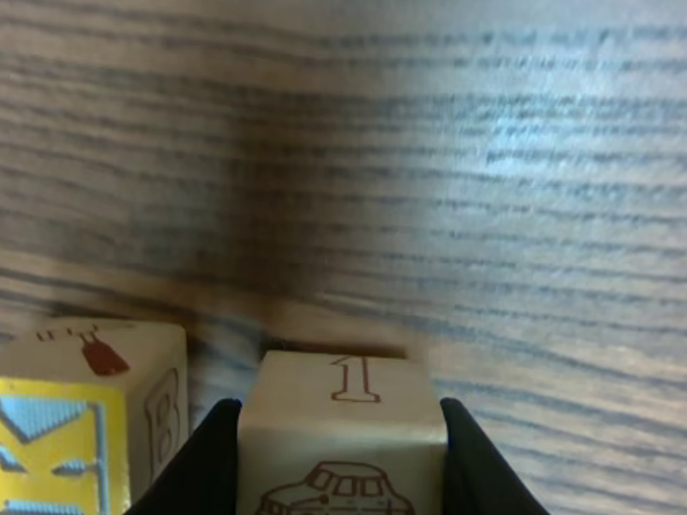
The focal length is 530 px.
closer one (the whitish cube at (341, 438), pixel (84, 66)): the whitish cube at (341, 438)
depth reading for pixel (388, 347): 0.11 metres
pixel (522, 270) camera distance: 0.11 metres
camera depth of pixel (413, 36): 0.10 metres
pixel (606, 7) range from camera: 0.10 metres
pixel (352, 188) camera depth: 0.10 metres
